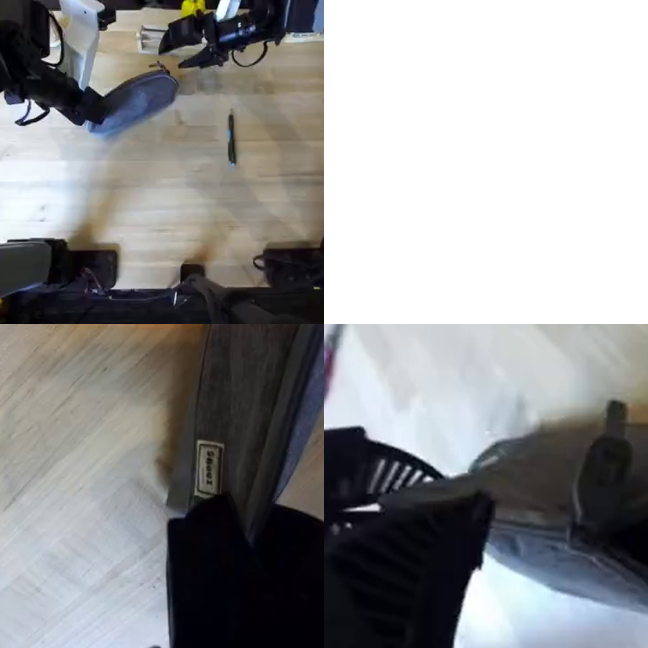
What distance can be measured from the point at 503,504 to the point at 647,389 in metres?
0.102

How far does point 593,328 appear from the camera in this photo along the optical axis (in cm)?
35.3

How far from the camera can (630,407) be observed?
12.81 inches

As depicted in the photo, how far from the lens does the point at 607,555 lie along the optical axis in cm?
22.7

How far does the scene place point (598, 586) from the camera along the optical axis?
24.8cm

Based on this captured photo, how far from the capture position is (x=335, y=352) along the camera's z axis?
85.3 cm

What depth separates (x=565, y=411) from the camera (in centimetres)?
38.1

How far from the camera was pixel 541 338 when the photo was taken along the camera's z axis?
40.5cm

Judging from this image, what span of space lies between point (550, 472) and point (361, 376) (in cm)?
53.0

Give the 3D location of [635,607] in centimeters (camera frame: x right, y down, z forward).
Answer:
(5.9, 4.9, 25.0)

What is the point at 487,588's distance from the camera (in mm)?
484

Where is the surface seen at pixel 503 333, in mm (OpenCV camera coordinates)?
(12, -108, 452)

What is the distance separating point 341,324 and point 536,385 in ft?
1.573

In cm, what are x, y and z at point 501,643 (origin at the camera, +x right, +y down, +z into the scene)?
(1.2, 11.2, 46.6)

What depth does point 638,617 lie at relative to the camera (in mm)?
326
